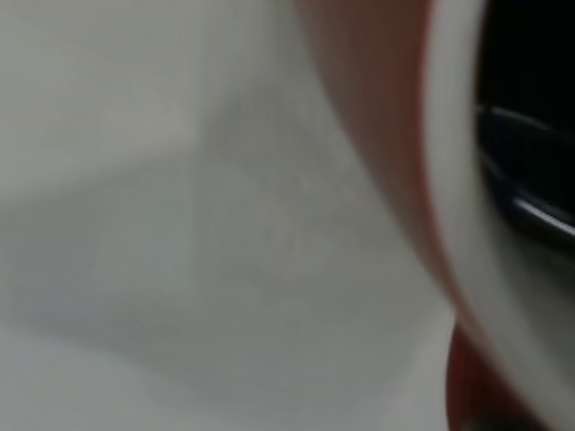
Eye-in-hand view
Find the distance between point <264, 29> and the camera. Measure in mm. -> 169 mm
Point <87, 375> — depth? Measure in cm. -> 20 cm
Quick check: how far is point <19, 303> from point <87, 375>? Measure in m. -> 0.02 m
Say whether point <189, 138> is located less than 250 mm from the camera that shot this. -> yep
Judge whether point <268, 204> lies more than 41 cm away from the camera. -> nope
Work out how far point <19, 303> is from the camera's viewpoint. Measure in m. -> 0.19 m
